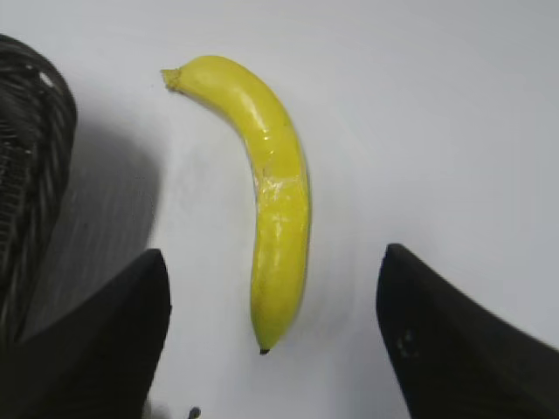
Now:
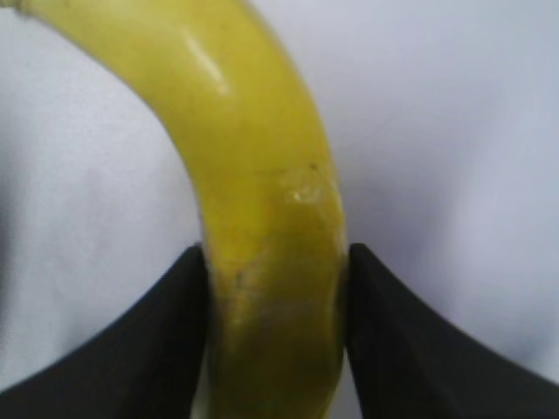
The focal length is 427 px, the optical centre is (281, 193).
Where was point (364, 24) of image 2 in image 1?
[294, 90]
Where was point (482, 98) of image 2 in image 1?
[346, 114]
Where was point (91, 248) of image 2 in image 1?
[193, 184]
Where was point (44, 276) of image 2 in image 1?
[175, 197]
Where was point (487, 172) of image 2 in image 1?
[354, 144]
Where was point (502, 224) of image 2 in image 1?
[365, 166]
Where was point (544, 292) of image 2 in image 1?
[391, 196]
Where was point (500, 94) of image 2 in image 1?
[353, 112]
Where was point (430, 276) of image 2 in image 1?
[337, 191]
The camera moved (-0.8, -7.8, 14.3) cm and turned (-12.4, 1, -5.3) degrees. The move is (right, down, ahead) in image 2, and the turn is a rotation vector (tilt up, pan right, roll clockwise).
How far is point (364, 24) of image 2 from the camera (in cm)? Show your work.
In image 1: (294, 90)
Lens distortion: small
With the camera's turn undone = (294, 90) rotated by (12.4, -1, 5.3) degrees = (302, -13)
Parallax in x = 302 - 364 = -62 px
Pixels from centre = 302 - 281 = 21 px
Depth = (focal length * move right - pixels from centre * move ahead) / parallax = (427 * (-0.8) - 21 * 14.3) / (-62) = (-341.6 - 300.3) / (-62) = -641.9 / (-62) = 10.4 cm
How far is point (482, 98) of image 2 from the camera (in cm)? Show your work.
In image 1: (346, 114)
Lens distortion: small
With the camera's turn undone = (346, 114) rotated by (12.4, -1, 5.3) degrees = (354, 20)
Parallax in x = 354 - 482 = -128 px
Pixels from centre = 354 - 281 = 73 px
Depth = (focal length * move right - pixels from centre * move ahead) / parallax = (427 * (-0.8) - 73 * 14.3) / (-128) = (-341.6 - 1043.9) / (-128) = -1385.5 / (-128) = 10.8 cm
